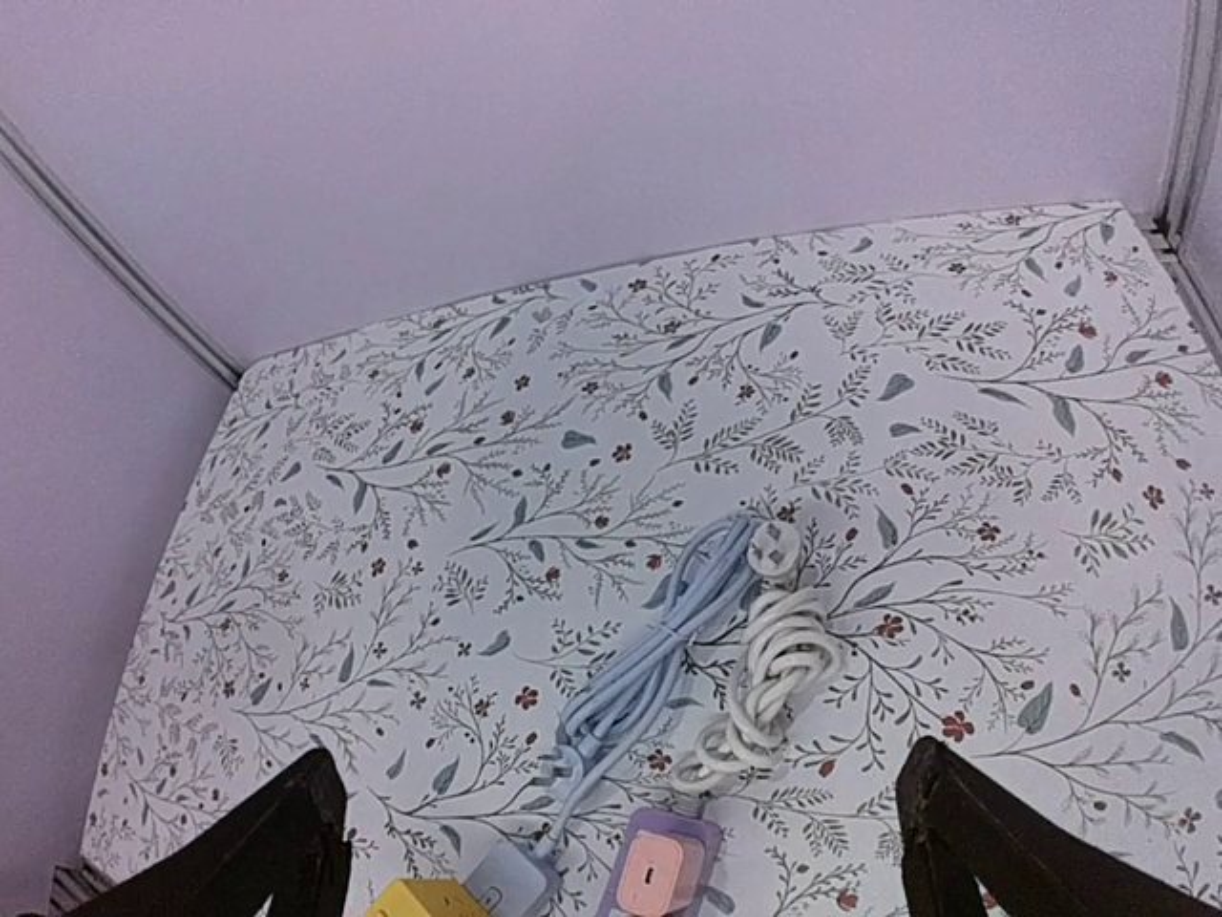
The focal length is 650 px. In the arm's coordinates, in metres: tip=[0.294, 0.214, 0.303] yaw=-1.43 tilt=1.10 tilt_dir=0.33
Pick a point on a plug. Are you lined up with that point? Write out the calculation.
Plug: pixel (510, 883)
Where the gripper would land, going straight down: (808, 834)
Offset right in the image ≈ -0.172 m
Offset up in the image ≈ -0.023 m
Image right, in the arm's axes = (cos(yaw), sin(yaw)) = (cos(-1.43), sin(-1.43)) = (0.140, -0.990)
Image up, in the arm's axes = (-sin(yaw), cos(yaw)) = (0.990, 0.140)
Move = offset right × image right + offset up × image up = -0.172 × (0.140, -0.990) + (-0.023) × (0.990, 0.140) = (-0.047, 0.167) m
Target = tip + move = (0.294, 0.214) + (-0.047, 0.167) = (0.247, 0.381) m
Length of the move = √((-0.047)² + 0.167²) = 0.173 m
Lined up (within 0.02 m)? 0.173 ≥ 0.02, so no
